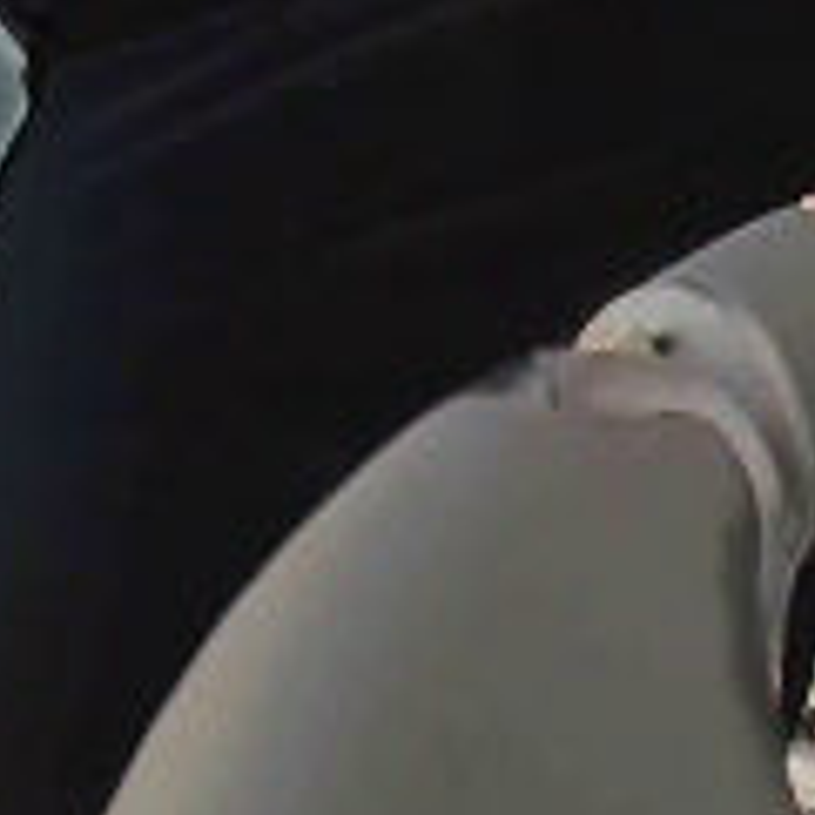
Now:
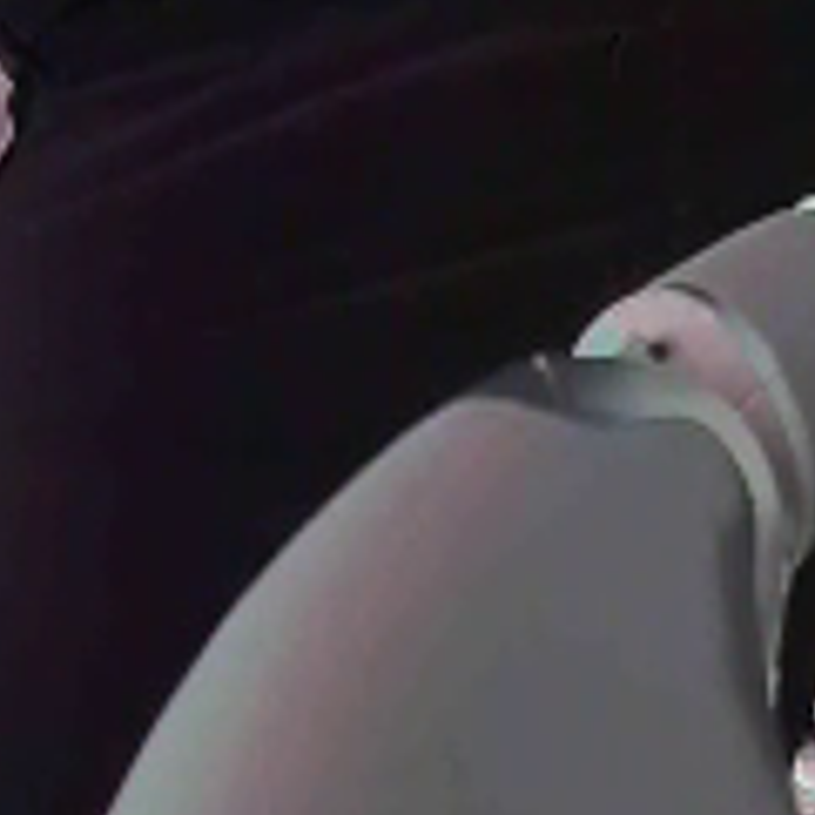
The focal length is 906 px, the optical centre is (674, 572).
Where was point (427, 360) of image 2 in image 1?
[447, 313]
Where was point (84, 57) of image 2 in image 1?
[95, 26]
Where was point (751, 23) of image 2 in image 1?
out of view
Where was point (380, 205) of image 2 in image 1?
[401, 148]
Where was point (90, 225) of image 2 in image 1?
[110, 189]
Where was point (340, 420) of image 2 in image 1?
[368, 360]
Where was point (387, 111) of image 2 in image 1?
[405, 56]
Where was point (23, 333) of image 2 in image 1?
[46, 299]
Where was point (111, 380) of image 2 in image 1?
[137, 338]
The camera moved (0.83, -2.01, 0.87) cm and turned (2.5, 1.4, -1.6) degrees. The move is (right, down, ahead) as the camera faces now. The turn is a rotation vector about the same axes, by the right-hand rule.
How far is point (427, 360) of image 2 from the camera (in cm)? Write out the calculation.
Match in image 1: (447, 313)
Lens distortion: too large to triangulate
Depth: about 81.7 cm
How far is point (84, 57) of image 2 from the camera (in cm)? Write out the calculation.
Match in image 1: (95, 26)
Lens distortion: too large to triangulate
Depth: about 143.2 cm
